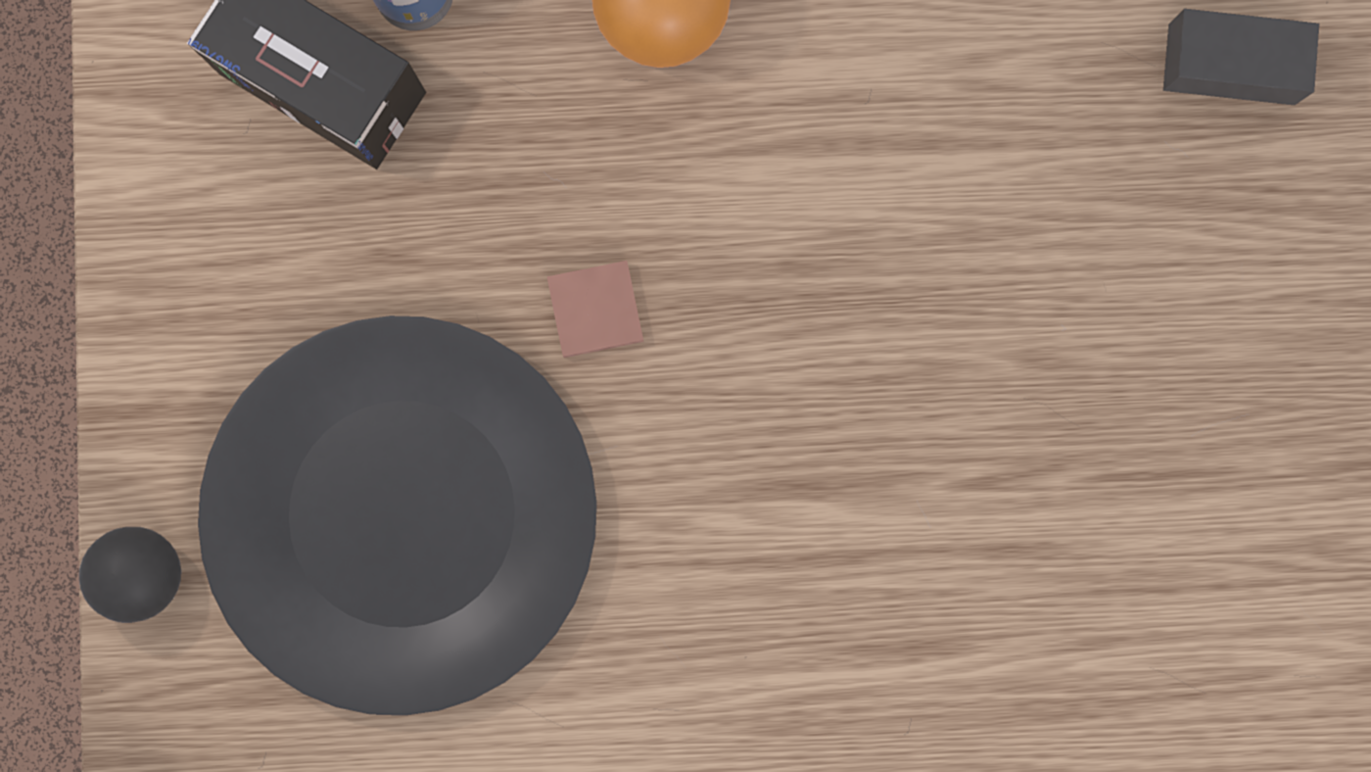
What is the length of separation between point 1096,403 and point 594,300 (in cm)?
31.6

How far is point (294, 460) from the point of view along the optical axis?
0.90 m

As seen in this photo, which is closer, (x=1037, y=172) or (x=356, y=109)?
(x=356, y=109)

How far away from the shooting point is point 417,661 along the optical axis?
885 mm

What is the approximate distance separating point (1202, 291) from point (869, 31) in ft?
0.87

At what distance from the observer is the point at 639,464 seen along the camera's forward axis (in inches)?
35.70

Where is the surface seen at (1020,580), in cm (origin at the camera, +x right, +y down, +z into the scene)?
(20.5, 11.9, 90.1)

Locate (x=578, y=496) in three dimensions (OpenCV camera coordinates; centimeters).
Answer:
(-6.5, 6.6, 88.9)

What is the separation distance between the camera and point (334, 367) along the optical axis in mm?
899

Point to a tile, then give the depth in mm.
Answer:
(594, 309), 906 mm

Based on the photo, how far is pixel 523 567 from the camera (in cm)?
89.2

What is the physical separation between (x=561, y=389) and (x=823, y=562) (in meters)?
0.19

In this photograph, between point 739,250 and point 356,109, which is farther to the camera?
point 739,250

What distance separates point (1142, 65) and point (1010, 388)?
22.3cm

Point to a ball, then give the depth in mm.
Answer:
[129, 574], 845 mm

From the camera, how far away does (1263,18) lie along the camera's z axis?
2.962 ft

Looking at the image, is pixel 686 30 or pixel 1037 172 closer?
pixel 686 30

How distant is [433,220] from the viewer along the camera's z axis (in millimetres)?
920

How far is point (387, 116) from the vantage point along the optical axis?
0.88 meters
